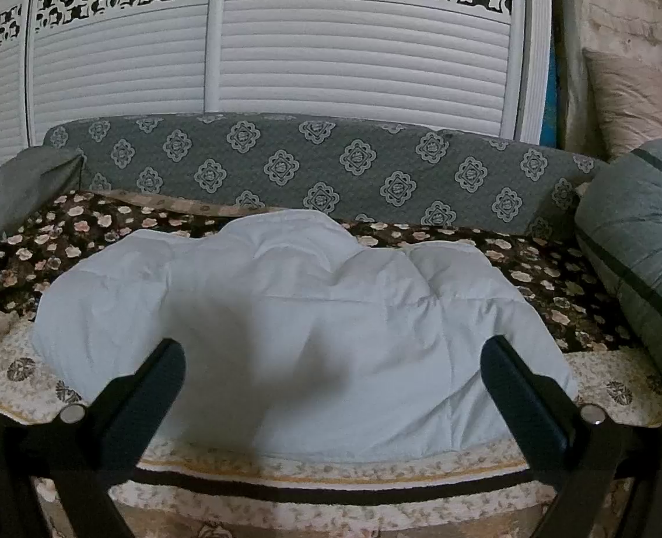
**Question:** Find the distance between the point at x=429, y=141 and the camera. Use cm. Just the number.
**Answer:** 60.2

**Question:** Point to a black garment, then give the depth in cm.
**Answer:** not in view

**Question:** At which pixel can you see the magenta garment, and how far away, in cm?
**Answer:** magenta garment not found

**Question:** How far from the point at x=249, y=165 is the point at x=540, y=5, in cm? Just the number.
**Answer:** 83.2

